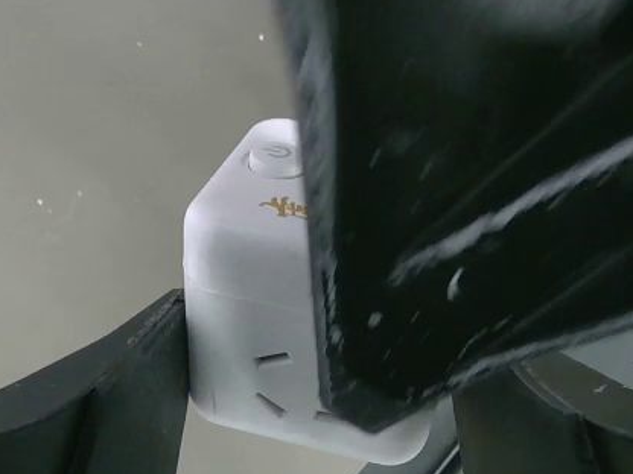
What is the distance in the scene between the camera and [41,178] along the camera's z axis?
31.6cm

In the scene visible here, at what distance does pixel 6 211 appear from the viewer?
0.315 metres

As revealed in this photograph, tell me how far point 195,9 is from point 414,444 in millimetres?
272

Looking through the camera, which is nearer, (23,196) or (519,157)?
(519,157)

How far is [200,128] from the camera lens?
32.1cm

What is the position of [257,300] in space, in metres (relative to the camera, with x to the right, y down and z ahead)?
(-0.011, 0.012, 0.116)

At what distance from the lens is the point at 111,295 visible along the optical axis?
0.317m

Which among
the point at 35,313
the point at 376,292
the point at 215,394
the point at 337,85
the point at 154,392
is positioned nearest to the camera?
the point at 337,85

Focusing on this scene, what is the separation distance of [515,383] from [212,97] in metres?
0.264

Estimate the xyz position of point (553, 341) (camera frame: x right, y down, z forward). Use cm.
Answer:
(3.1, 1.4, 7.9)

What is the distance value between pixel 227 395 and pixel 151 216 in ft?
0.678

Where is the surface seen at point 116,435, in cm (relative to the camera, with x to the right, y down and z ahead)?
(-3.1, 3.0, 9.1)

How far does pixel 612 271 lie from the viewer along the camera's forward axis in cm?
7.0

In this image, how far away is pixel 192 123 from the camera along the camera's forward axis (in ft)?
1.053

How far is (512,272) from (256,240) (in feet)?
0.167

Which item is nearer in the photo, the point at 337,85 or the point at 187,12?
the point at 337,85

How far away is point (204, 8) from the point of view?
0.323m

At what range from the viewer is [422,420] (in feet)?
0.406

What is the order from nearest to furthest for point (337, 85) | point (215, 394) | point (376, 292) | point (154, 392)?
point (337, 85) → point (376, 292) → point (154, 392) → point (215, 394)

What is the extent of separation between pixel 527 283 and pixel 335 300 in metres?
0.025

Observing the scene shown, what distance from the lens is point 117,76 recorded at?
31.9 centimetres

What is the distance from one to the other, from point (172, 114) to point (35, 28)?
0.289 ft

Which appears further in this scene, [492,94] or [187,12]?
[187,12]
